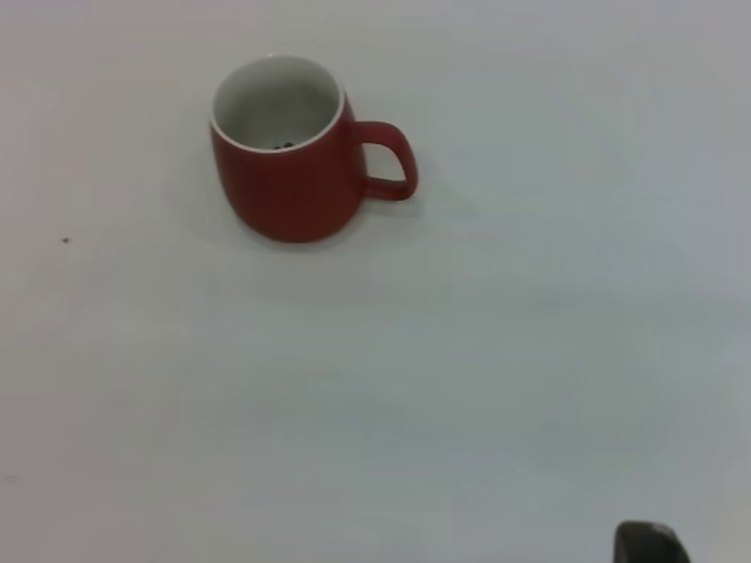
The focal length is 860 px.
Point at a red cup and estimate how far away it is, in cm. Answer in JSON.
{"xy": [282, 176], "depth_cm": 50.2}
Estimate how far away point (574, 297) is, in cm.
54.7
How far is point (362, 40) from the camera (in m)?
0.66
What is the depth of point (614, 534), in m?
0.47
